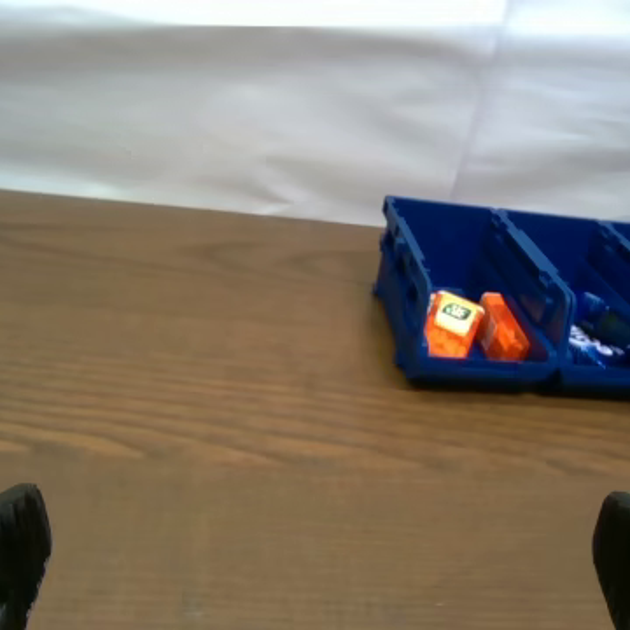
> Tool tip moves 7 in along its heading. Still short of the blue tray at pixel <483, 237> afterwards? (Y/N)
Y
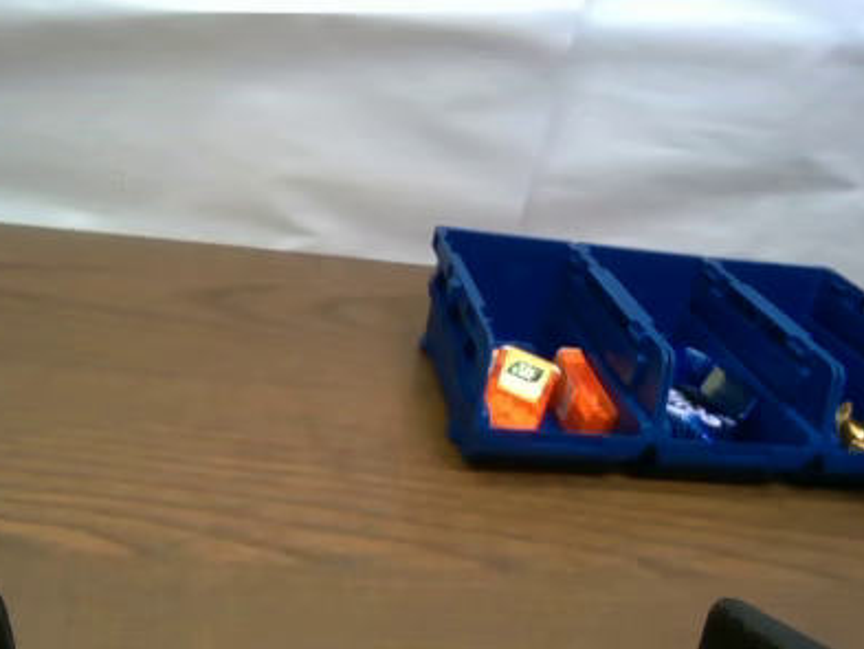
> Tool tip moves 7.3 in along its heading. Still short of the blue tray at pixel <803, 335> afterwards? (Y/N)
Y
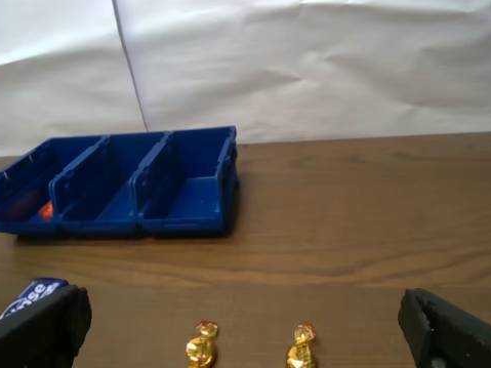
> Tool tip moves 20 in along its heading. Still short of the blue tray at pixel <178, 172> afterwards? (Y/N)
N
